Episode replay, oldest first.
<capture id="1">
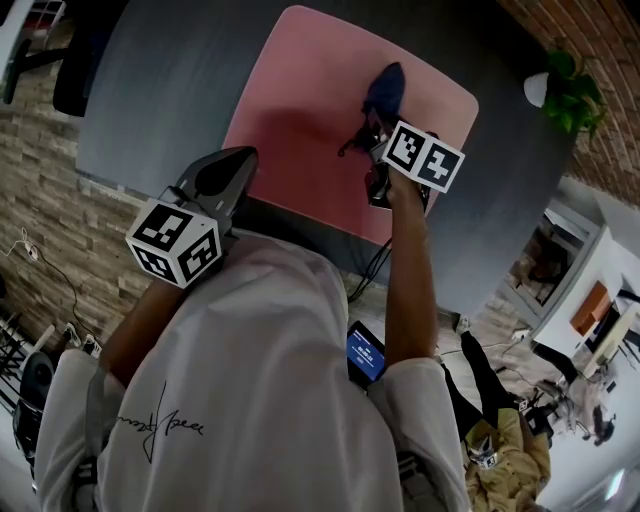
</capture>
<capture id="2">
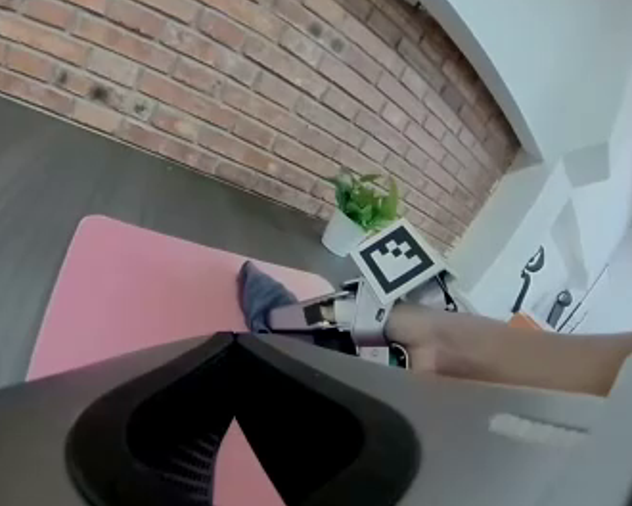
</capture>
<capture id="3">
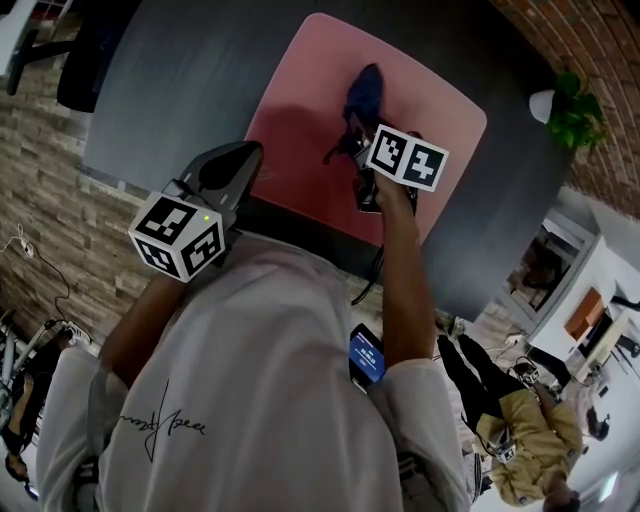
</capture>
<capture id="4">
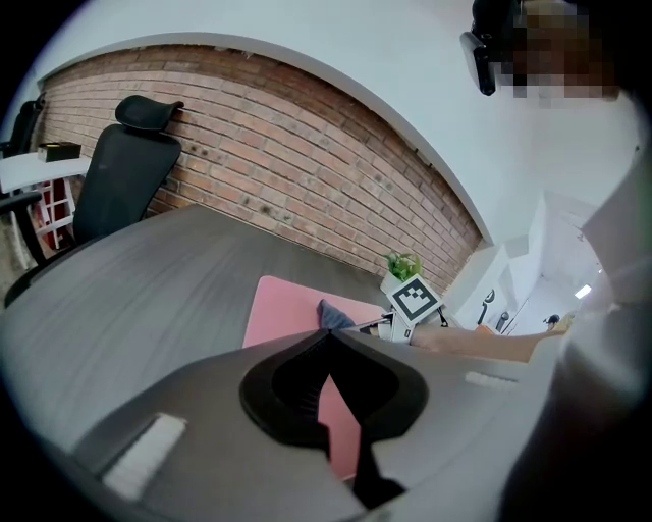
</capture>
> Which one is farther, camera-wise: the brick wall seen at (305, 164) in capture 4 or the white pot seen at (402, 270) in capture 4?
The white pot.
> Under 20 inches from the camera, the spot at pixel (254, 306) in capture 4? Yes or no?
Yes.
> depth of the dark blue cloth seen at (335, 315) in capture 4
Approx. 12.6 inches.
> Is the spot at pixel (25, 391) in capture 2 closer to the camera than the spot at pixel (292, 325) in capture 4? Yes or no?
Yes.
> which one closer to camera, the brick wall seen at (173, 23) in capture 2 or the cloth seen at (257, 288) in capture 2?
The cloth.
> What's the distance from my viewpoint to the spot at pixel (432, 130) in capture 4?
Approx. 18.1 inches.
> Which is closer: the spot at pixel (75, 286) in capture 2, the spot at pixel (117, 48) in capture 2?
The spot at pixel (75, 286) in capture 2.
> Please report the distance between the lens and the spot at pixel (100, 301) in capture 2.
Approx. 9.0 inches.
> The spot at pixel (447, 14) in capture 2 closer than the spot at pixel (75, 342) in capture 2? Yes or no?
No.
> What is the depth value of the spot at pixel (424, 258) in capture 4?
Approx. 36.4 inches.
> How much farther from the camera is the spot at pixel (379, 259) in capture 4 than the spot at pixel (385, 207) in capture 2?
5.1 inches.
